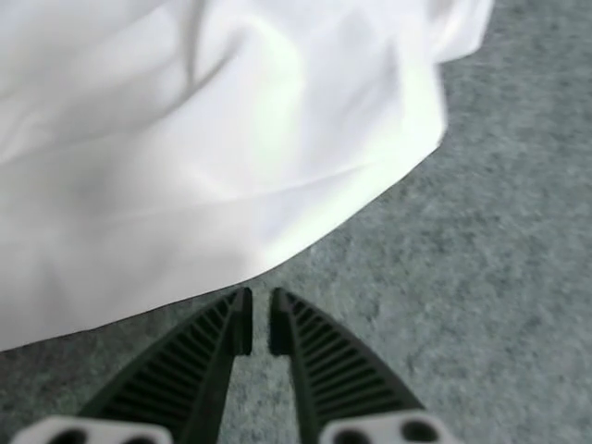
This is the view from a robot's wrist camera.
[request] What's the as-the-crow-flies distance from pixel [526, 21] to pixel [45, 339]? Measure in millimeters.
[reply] 256 mm
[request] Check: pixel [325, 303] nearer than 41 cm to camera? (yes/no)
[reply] Yes
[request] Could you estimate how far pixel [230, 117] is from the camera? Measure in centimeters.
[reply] 18.1 cm
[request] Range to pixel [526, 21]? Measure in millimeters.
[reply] 191 mm
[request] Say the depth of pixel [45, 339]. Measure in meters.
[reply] 0.182 m
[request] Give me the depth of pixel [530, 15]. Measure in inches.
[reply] 7.5 in
